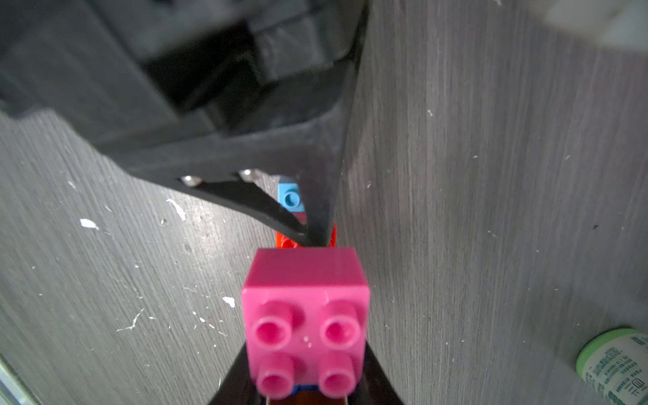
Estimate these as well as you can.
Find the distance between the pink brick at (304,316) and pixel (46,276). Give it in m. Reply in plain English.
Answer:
distance from the pink brick at (304,316) to pixel (46,276) is roughly 0.214m
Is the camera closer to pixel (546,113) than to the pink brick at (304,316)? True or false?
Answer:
false
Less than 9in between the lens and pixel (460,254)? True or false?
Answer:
true
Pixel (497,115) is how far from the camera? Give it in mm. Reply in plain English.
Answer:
Pixel (497,115) appears at a camera distance of 137mm.
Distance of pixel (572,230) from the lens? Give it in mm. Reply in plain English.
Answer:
Along the camera's viewing axis, pixel (572,230) is 164mm out.
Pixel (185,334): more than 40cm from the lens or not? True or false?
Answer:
false
